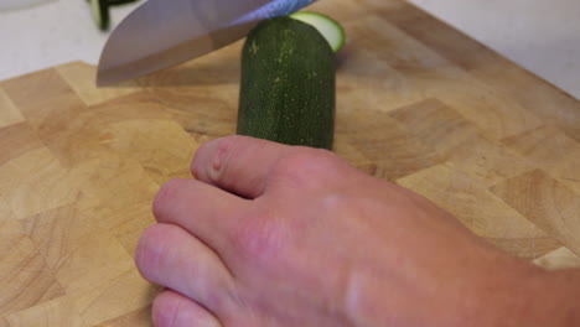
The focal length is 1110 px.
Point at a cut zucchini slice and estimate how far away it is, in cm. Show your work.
Pixel: (324, 27)
Edge pixels: (298, 11), (343, 41)
Size in the image = sqrt((343 - 298)**2 + (41 - 11)**2) = 54 px
True size ~ 3.2 cm
Depth = focal length * true size / size in the image = 1110 * 3.2 / 54 = 65.8 cm
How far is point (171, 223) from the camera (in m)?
0.453
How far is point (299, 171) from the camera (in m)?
0.431
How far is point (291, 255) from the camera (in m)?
0.411
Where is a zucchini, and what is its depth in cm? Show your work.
Pixel: (288, 84)
Edge pixels: (279, 17), (295, 144)
Size in the image = sqrt((295 - 279)**2 + (144 - 17)**2) = 128 px
True size ~ 6.5 cm
Depth = focal length * true size / size in the image = 1110 * 6.5 / 128 = 56.4 cm
